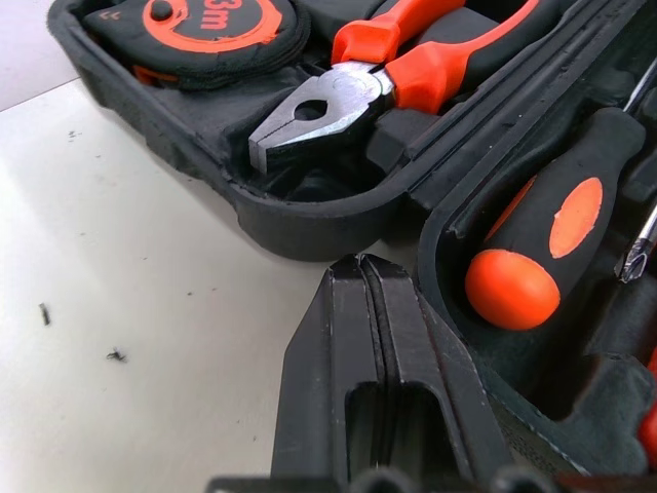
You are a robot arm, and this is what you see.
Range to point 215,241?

Its depth is about 11.9 centimetres.

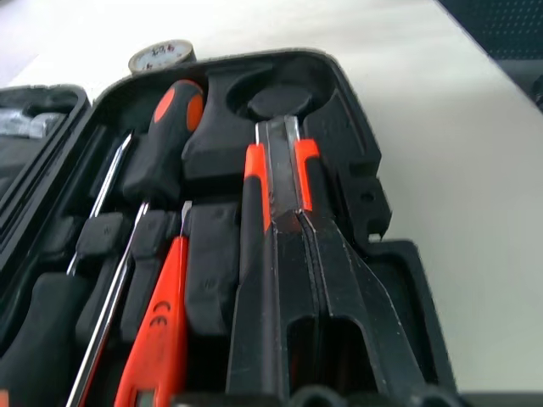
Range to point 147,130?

Its depth is about 18.5 centimetres.

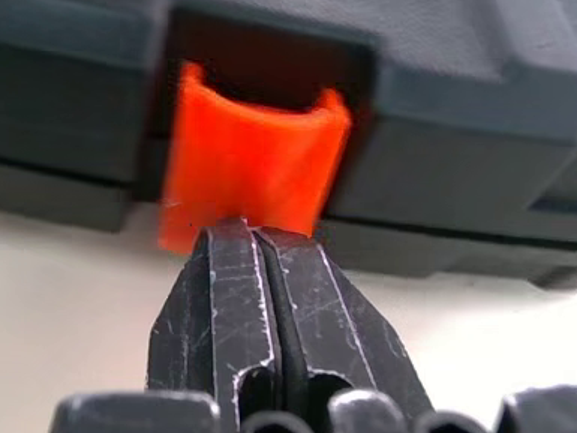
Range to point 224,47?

Its depth is about 9.6 centimetres.

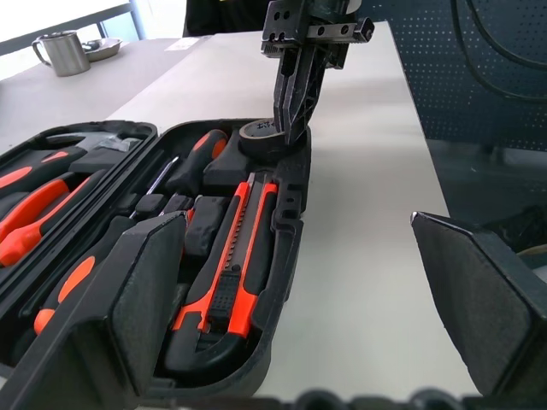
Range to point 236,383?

Its depth is about 13.2 centimetres.

